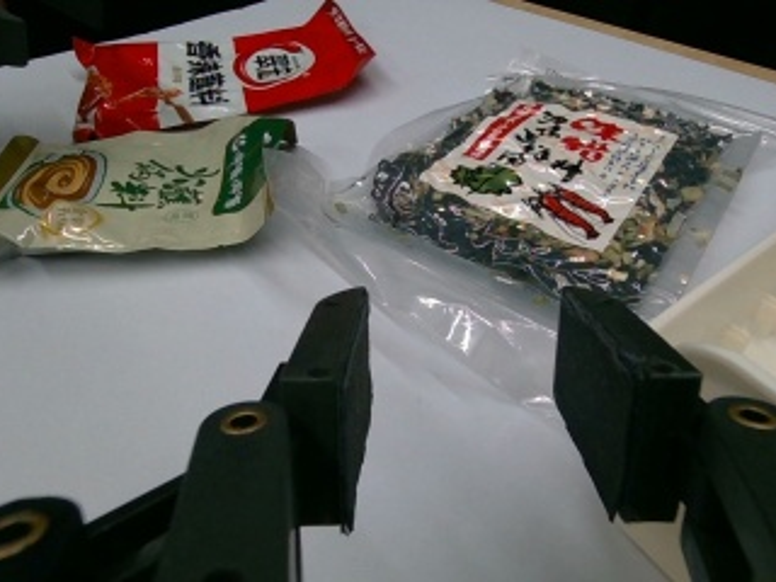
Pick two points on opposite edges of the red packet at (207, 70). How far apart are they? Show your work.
Real size ≈ 20.5 cm
Endpoints: (83, 90), (368, 46)
Size in pixels = sqrt((368 - 83)^2 + (90 - 46)^2) = 288 px
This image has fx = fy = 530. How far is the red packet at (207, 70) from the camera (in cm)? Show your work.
Distance = focal length * real size / size in pixels = 530 * 20.5 / 288 = 37.7 cm
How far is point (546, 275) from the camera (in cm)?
22.4
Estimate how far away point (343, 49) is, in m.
0.413
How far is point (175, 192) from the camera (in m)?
0.291
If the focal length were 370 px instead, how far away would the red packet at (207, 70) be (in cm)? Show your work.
Distance = focal length * real size / size in pixels = 370 * 20.5 / 288 = 26.3 cm
